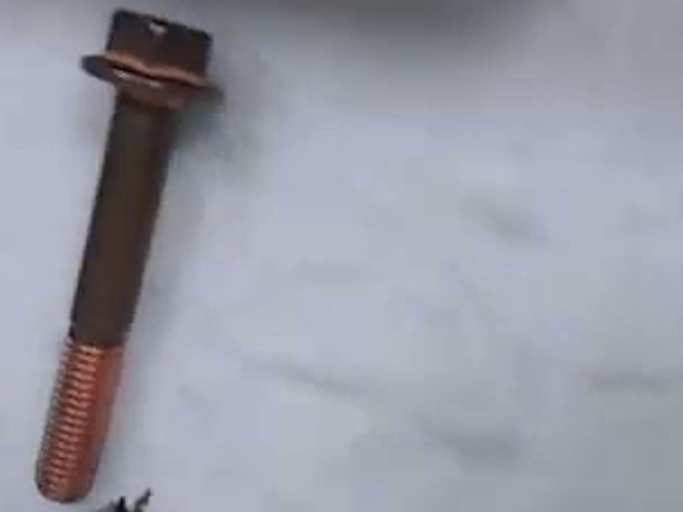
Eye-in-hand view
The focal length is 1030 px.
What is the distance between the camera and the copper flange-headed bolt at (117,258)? I'd say 154 mm.
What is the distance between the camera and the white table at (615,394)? I'd say 155 mm.
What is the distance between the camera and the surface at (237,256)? I'd say 162 mm.
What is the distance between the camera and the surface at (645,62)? I'd say 152 mm.
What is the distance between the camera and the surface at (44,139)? I'd say 166 mm.
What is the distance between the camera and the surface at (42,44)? I'd say 165 mm.
